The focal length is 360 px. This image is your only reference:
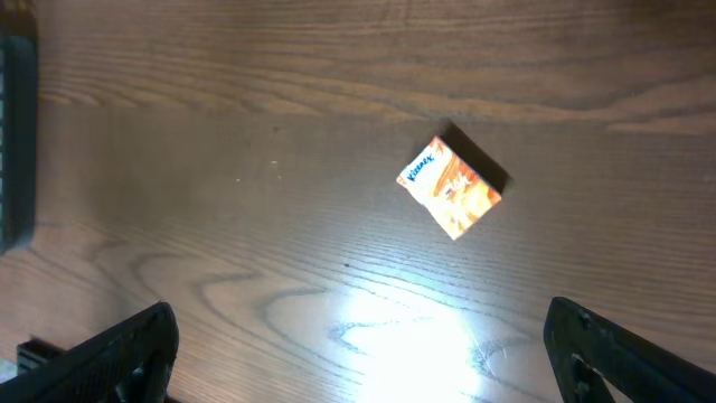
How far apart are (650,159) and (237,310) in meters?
0.42

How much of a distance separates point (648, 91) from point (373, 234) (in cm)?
24.7

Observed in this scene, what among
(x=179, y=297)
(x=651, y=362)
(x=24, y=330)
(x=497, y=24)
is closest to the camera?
(x=651, y=362)

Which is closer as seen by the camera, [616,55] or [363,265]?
[616,55]

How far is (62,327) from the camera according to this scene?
561 mm

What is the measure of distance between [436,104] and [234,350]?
1.183ft

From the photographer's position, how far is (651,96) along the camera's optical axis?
0.27m

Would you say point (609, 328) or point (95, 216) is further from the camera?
point (95, 216)

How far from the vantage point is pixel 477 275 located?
322 millimetres

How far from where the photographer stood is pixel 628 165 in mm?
275

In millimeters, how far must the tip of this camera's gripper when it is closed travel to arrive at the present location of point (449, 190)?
217

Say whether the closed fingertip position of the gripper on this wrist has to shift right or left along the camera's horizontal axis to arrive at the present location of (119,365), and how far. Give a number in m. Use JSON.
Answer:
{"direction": "left", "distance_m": 0.048}

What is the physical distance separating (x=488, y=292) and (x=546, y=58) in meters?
0.20

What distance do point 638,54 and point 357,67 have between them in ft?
0.74

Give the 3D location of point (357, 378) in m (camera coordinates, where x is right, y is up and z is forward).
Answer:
(0.003, -0.185, 0.374)

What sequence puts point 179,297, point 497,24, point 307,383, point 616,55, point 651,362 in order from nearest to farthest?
point 651,362
point 616,55
point 497,24
point 307,383
point 179,297

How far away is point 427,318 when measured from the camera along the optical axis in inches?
13.45

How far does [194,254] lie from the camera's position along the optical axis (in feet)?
1.46

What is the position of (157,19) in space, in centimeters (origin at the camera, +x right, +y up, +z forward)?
(-24.2, 22.1, 44.1)

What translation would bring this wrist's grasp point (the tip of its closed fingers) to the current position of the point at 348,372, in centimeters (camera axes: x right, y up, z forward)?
(-0.6, -14.5, 28.2)

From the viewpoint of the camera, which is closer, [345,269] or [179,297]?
[345,269]

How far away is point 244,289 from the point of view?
0.42m

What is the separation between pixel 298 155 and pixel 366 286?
15.2 centimetres

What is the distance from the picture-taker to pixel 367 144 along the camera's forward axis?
35.2 cm

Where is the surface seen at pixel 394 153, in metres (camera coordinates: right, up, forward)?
(0.037, 0.043, 0.342)

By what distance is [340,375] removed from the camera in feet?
1.25

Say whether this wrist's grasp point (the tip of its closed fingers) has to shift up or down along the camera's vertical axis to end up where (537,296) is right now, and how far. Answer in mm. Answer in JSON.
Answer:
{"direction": "down", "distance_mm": 46}
